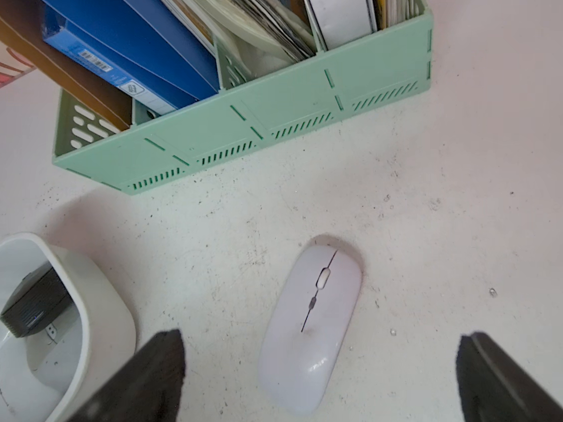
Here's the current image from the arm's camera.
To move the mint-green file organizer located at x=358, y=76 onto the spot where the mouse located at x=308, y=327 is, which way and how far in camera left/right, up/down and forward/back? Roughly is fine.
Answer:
Left: 4 cm; down: 18 cm; back: 3 cm.
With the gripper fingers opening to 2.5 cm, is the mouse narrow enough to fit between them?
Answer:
No.
